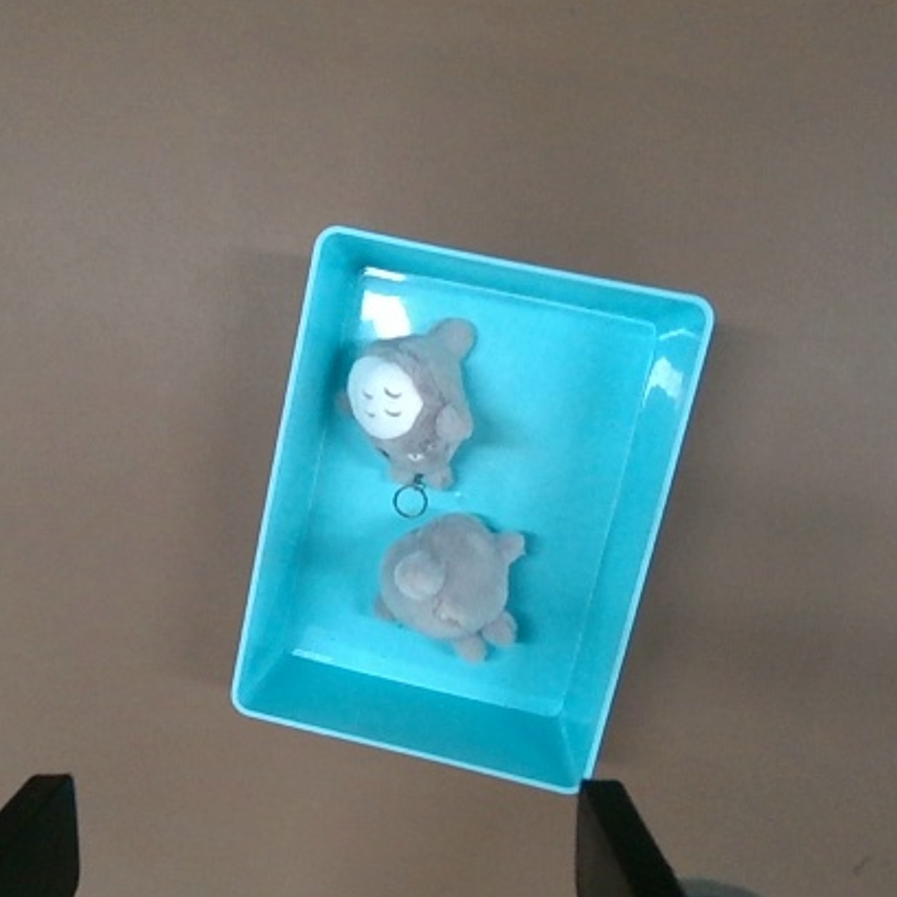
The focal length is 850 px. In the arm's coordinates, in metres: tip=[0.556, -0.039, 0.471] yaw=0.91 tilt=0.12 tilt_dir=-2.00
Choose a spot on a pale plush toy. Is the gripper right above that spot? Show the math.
Pale plush toy: at (448, 569)
Going straight down, the gripper lands at: (435, 524)
Gap right in the picture ~ 0.010 m
Gap up in the picture ~ -0.025 m
Picture right, in the arm's axes = (cos(yaw), sin(yaw)) = (cos(0.91), sin(0.91)) = (0.614, 0.790)
Picture up, in the arm's axes = (-sin(yaw), cos(yaw)) = (-0.790, 0.614)
Move = gap right * picture right + gap up * picture up = 0.010 * (0.614, 0.790) + (-0.025) * (-0.790, 0.614) = (0.026, -0.007) m
Goal = tip + move = (0.556, -0.039) + (0.026, -0.007) = (0.582, -0.046) m
Distance to move = sqrt(0.026**2 + (-0.007)**2) = 0.027 m
Lined up (within 0.02 m)? 0.027 >= 0.02, so no
